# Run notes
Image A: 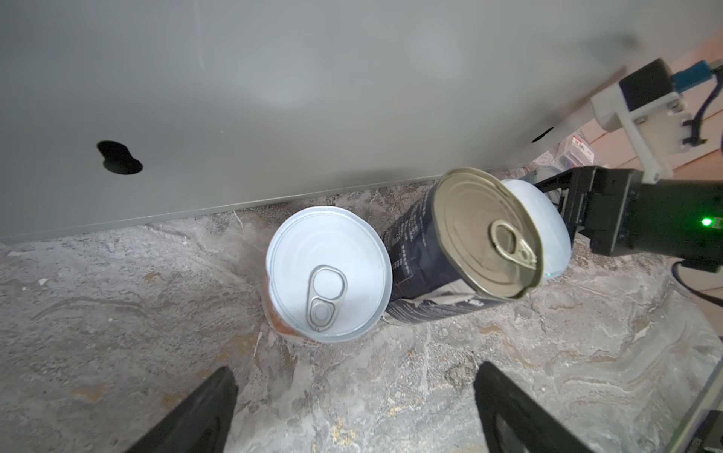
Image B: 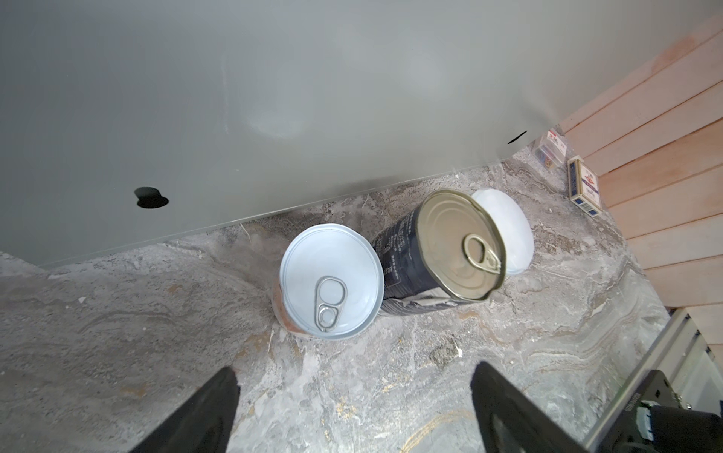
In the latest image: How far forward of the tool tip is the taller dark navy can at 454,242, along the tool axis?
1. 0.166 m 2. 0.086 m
2
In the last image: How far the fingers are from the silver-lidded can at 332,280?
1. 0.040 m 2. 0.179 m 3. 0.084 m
3
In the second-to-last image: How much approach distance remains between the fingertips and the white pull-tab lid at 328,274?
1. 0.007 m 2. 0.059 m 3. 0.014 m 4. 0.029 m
2
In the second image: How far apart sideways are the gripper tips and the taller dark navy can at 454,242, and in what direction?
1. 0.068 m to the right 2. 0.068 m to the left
1
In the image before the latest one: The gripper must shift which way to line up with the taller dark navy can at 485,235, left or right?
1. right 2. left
1
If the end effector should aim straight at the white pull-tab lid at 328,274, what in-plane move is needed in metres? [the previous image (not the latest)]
0.013 m to the left and 0.002 m up.
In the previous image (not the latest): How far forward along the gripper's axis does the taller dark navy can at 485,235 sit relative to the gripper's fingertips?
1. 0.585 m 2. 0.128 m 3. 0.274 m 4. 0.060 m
4
